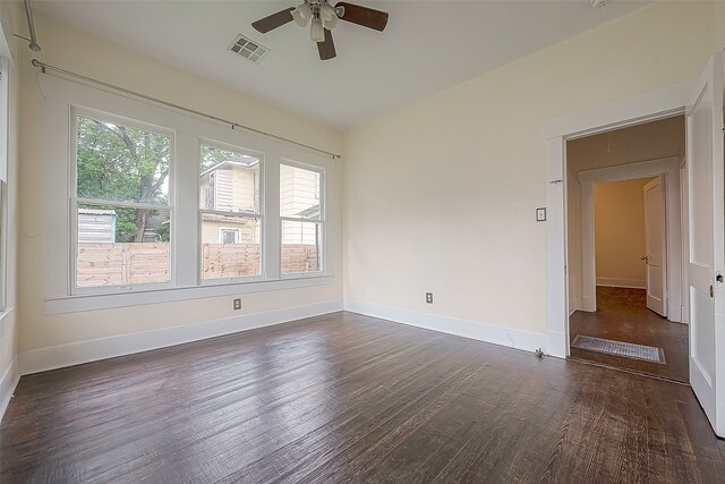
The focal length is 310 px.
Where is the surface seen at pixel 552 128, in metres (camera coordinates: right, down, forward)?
(1.80, -1.07, 2.96)

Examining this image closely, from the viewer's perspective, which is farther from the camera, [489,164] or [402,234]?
[402,234]

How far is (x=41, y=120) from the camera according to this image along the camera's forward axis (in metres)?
2.60

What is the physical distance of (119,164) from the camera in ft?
9.96

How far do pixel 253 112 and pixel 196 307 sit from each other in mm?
2481

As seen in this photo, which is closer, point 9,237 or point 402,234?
point 9,237

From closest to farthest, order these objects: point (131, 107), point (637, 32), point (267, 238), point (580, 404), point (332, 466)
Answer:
point (332, 466) → point (580, 404) → point (637, 32) → point (131, 107) → point (267, 238)

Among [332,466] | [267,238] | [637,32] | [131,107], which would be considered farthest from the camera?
[267,238]

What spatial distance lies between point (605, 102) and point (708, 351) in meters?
2.04

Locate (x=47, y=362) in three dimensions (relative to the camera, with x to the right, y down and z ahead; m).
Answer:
(-2.63, 1.00, 2.60)

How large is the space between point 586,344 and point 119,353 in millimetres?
4656

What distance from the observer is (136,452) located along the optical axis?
1564 millimetres

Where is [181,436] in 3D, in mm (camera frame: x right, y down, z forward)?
(-982, 1059, 1693)

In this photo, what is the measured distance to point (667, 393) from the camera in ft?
7.14

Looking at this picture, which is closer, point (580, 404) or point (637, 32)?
point (580, 404)

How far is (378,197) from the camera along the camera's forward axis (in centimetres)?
461

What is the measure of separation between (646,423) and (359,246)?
3.65 m

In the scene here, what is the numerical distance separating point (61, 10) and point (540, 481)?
4.53 metres

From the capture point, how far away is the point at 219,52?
3062mm

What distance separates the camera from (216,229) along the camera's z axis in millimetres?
3730

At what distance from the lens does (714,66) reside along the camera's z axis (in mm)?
1720

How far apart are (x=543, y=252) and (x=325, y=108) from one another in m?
3.23

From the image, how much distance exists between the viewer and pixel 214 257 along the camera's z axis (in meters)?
3.71
